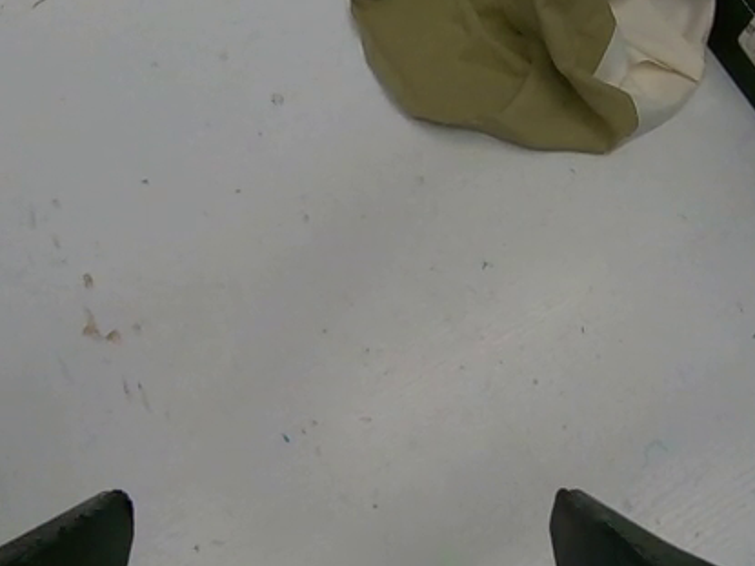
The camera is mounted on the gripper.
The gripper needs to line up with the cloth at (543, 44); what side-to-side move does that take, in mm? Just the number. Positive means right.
+112
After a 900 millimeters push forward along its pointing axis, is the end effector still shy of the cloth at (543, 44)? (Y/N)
N
